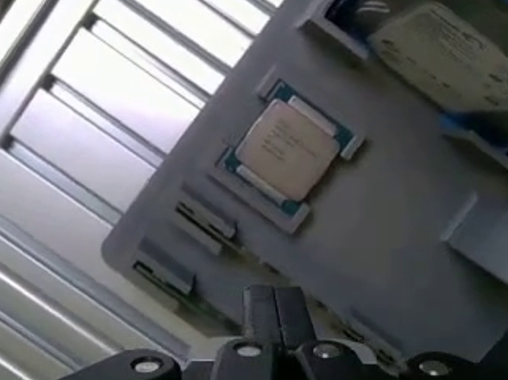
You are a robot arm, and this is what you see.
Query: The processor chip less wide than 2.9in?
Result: Yes.
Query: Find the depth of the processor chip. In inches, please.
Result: 12.3
